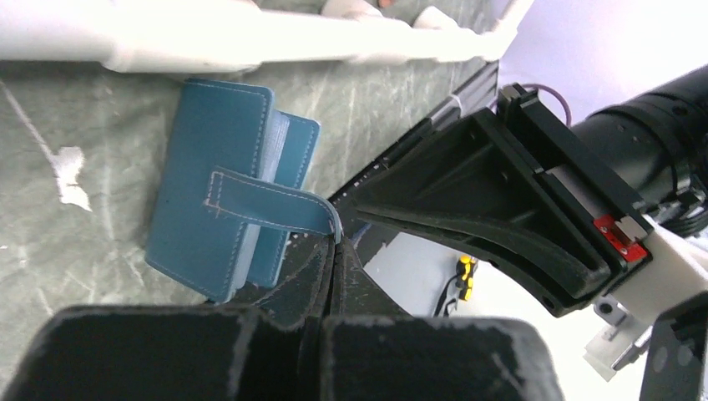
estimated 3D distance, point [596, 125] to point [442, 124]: 33.5cm
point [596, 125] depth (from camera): 17.2cm
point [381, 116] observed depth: 38.4cm
